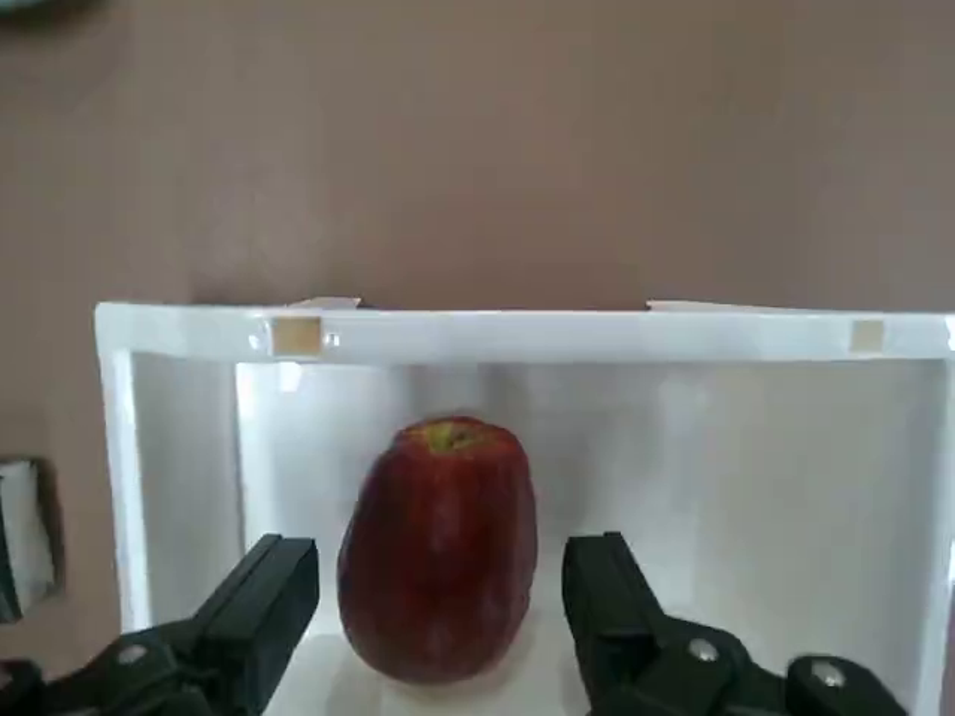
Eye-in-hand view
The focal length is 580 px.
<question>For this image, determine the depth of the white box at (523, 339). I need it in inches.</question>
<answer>The camera is 4.9 in from the white box at (523, 339).</answer>
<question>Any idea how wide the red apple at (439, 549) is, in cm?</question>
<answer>roughly 6.6 cm</answer>
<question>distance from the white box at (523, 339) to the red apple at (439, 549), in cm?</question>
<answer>Looks like 8.1 cm.</answer>
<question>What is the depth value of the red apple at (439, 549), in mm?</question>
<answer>Maybe 174 mm.</answer>
